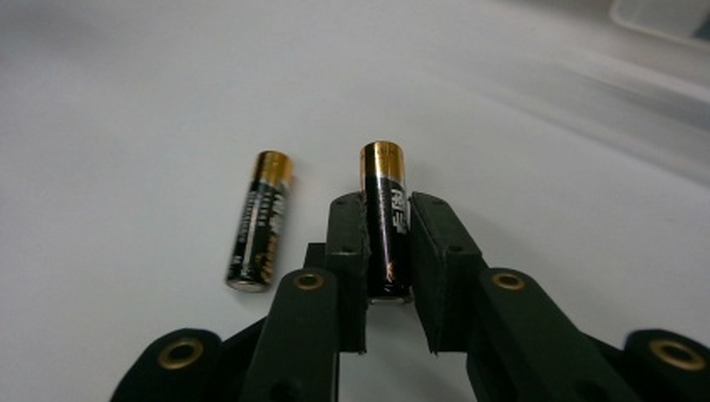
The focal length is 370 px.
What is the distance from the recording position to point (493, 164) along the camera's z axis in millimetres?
137

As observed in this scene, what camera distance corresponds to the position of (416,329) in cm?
11.0

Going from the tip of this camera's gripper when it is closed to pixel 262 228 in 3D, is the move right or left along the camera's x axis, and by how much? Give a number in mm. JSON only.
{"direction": "left", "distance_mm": 40}

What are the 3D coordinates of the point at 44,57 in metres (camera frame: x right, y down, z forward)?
(-0.171, -0.079, 0.200)

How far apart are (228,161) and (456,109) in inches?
3.82

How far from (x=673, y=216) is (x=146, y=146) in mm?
203

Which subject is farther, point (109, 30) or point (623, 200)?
point (109, 30)

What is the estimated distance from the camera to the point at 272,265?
4.75 inches

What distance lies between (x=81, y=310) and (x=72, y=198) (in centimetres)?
5.1

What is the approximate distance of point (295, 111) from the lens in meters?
0.161

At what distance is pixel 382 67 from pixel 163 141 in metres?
0.104

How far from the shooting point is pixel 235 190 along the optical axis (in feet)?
0.467

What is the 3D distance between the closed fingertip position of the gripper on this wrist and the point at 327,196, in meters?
0.032

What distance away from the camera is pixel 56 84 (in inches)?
7.36

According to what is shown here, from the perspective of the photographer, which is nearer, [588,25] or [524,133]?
[524,133]

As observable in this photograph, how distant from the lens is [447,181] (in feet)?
0.443

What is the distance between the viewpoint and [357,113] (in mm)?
157

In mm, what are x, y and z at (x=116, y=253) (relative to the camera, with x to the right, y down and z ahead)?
(-87, 20, 133)

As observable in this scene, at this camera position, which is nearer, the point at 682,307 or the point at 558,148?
the point at 682,307

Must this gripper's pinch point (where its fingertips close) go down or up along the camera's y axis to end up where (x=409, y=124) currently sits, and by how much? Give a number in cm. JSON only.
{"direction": "up", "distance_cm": 3.8}

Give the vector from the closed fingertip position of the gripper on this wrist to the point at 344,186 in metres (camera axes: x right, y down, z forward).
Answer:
(-0.013, -0.012, 0.026)

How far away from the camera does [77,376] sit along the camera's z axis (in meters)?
0.112

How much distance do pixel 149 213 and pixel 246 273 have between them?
55 mm

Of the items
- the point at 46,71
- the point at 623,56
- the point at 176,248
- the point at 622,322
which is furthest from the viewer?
the point at 46,71

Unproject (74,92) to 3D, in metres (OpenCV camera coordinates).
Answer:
(-0.141, -0.054, 0.182)

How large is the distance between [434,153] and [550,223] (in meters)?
0.048

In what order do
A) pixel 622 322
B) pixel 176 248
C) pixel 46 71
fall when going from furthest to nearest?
pixel 46 71 → pixel 176 248 → pixel 622 322
